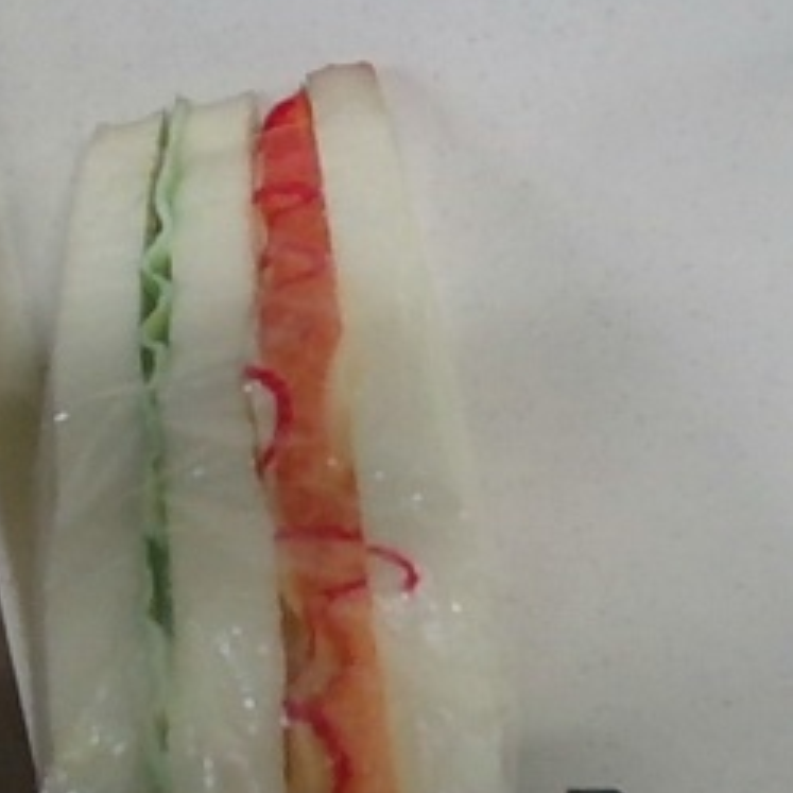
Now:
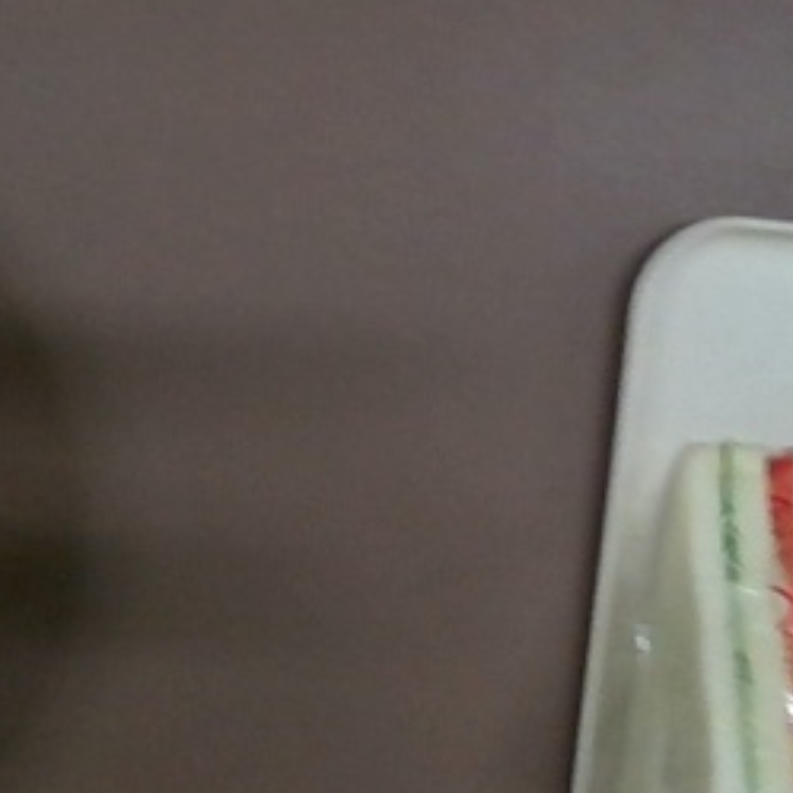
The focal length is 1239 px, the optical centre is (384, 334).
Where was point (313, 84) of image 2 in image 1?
out of view
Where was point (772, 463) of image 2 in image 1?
[267, 121]
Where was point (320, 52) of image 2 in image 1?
out of view
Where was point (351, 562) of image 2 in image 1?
out of view
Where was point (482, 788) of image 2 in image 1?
out of view
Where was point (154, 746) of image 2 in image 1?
out of view
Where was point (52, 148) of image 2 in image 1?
out of view
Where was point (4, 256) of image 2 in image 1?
out of view
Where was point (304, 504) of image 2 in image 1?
out of view
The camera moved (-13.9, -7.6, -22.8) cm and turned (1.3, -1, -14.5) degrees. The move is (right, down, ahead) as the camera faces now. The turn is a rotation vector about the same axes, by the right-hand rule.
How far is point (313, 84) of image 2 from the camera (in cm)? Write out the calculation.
In image 1: out of view, so can't triangulate
Depth ≈ 42.1 cm
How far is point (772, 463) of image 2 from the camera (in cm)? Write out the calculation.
In image 1: (267, 121)
Lens distortion: small
Corrected for the turn = (267, 121) rotated by (-1.3, 1, 14.5) degrees = (342, 130)
Disparity in x = 342 - 772 = -430 px
Pixels from centre = 342 - 384 = -42 px
Depth = (focal length * move right - pixels from centre * move ahead) / disparity = (1239 * (-13.9) - (-42) * (-22.8)) / (-430) = (-17222.1 - 957.6) / (-430) = -18179.7 / (-430) = 42.3 cm
